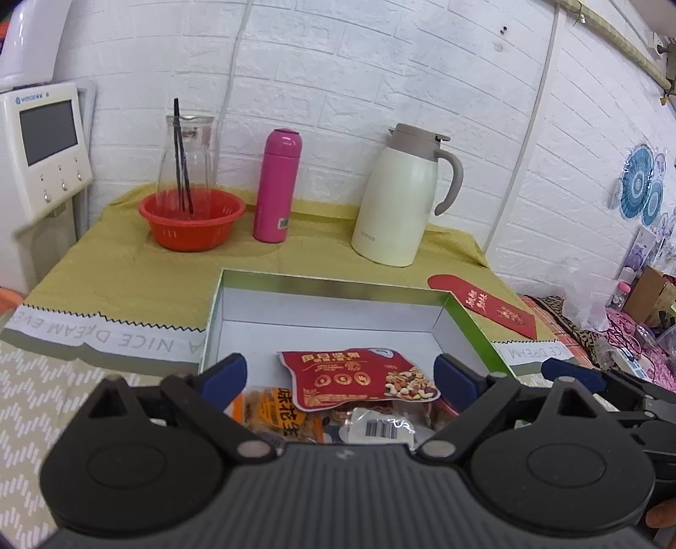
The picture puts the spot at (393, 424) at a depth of twenty-five centimetres.
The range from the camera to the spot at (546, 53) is fifty-one centimetres.
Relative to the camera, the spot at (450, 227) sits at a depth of seventy-three centimetres.
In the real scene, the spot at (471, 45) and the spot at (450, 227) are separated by forty-four centimetres, point to point.
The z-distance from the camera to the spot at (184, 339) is thirty centimetres.
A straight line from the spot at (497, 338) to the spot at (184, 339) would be forty-four centimetres long.
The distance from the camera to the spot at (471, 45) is fifty centimetres.
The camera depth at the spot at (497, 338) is forty-six centimetres.
